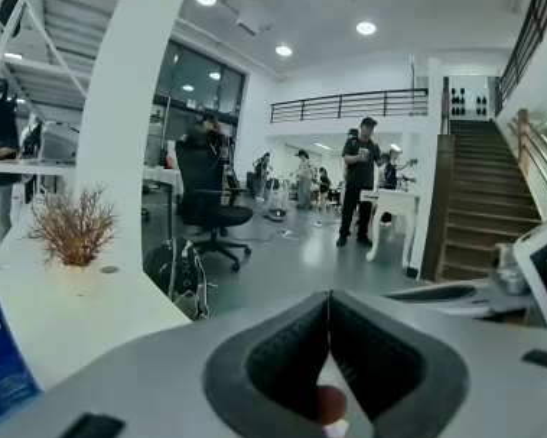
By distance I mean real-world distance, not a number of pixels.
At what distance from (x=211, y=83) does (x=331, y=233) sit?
6.112 metres

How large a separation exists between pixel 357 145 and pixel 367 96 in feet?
13.217

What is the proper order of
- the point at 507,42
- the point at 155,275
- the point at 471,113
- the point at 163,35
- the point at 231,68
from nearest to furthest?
1. the point at 163,35
2. the point at 155,275
3. the point at 507,42
4. the point at 471,113
5. the point at 231,68

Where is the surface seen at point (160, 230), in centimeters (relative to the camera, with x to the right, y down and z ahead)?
(-141.4, 17.0, 273.2)

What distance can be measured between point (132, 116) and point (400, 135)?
6.009m

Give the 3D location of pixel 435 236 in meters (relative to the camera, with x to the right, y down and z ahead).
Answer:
(1.381, 0.201, 1.576)

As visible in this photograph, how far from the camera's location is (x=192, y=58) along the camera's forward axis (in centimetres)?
555.5

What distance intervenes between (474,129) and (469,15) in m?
3.180

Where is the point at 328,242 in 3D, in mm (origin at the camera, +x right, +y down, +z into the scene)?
(707, 316, 2813)

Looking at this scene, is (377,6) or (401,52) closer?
(377,6)

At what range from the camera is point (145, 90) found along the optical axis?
2.422 feet

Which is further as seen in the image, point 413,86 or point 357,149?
point 413,86

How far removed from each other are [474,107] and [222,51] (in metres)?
8.261

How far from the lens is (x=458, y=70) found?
385.8 cm

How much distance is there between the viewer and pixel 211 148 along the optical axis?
2.075m

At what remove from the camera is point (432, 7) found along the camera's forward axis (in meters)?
2.841

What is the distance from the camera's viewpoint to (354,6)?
12.172 feet

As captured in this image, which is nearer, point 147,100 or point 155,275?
point 147,100

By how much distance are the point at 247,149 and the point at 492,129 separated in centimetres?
706.4

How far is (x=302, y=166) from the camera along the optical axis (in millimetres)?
5313

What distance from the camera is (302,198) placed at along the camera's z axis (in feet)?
17.792

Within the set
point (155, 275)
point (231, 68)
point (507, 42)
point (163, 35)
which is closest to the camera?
point (163, 35)

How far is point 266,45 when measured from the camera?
5.878 m
